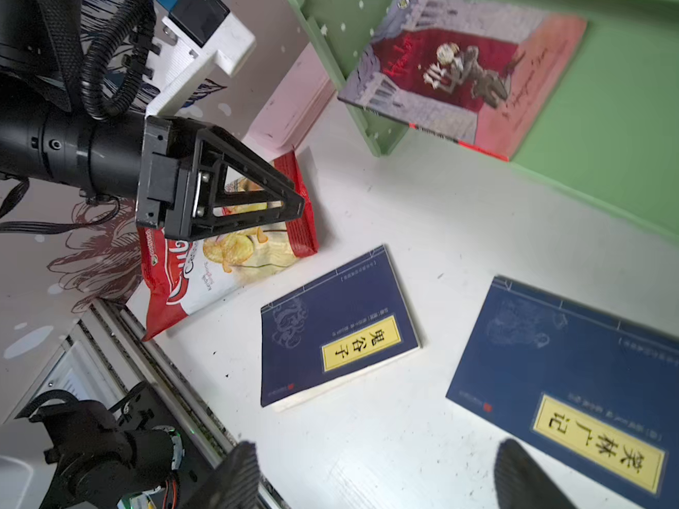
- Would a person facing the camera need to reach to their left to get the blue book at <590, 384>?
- Yes.
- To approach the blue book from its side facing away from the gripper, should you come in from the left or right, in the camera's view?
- Right.
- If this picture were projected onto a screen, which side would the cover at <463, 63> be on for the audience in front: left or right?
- Right.
